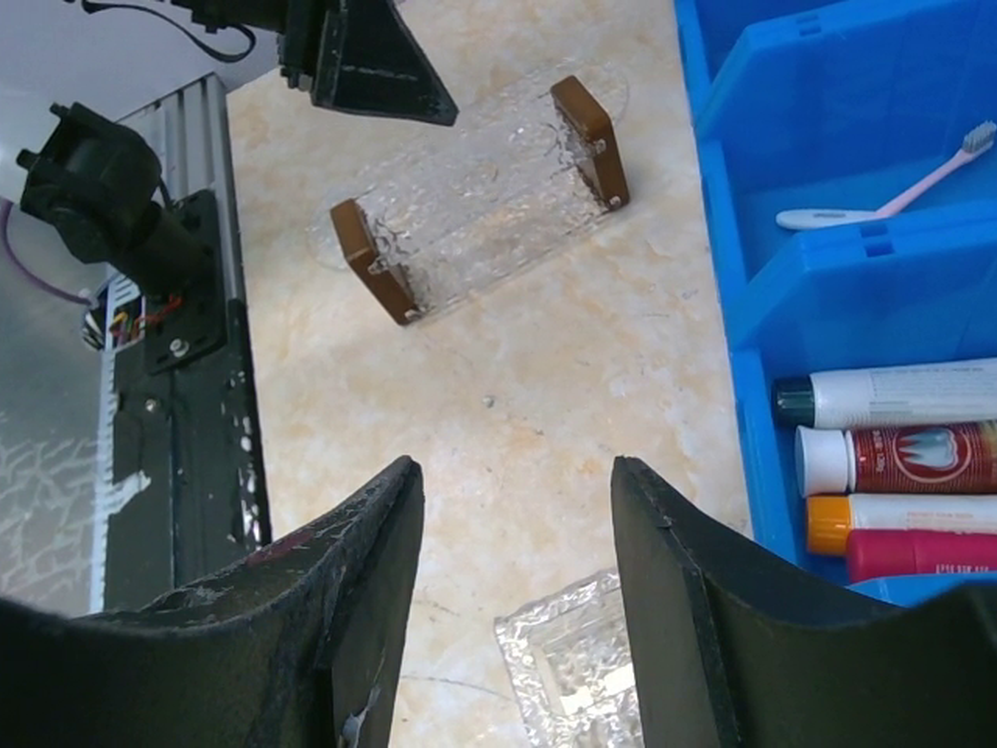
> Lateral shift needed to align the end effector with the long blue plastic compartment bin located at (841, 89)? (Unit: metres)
0.178 m to the right
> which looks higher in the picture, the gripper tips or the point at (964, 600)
The gripper tips
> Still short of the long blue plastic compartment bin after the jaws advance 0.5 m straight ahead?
Nope
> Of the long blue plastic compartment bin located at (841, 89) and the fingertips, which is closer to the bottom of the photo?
The fingertips
